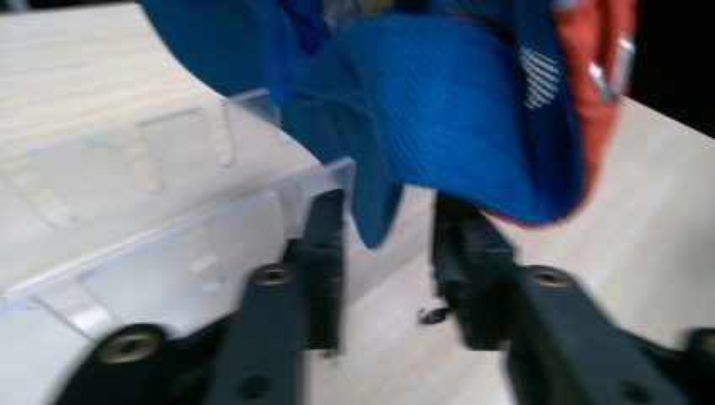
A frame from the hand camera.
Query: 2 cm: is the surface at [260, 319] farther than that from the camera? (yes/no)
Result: yes
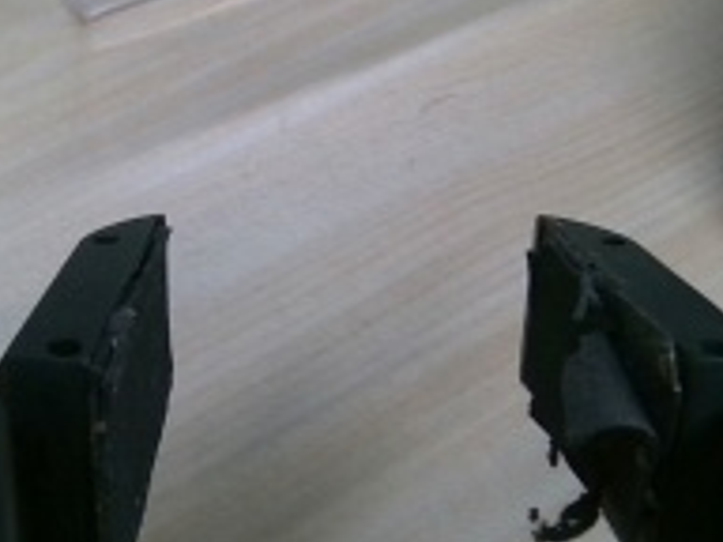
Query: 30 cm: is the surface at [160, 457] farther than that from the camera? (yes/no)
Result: no
